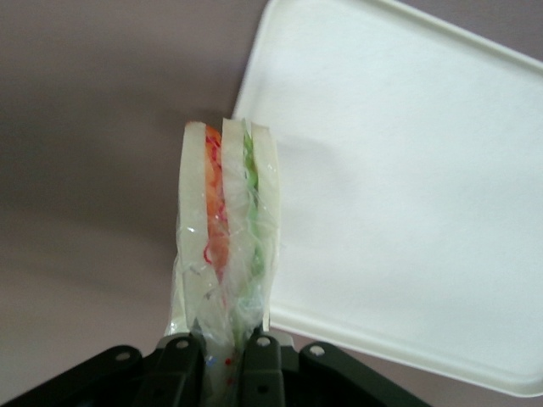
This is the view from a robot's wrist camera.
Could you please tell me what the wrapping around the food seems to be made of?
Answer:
Clear plastic film
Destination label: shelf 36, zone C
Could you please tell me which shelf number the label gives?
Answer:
Shelf 36
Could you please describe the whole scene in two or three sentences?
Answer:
A black gripper at the bottom of the photo is holding a wrapped sandwich with red and green fillings between pale bread. To the right is an empty off-white tray with a raised rim and rounded corners. Both are seen against a plain grey-brown surface.
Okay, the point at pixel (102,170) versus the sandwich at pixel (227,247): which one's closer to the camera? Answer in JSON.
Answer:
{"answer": "sandwich"}
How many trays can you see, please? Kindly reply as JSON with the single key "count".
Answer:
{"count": 1}
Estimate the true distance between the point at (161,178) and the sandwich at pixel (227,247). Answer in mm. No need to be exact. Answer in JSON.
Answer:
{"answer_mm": 154}
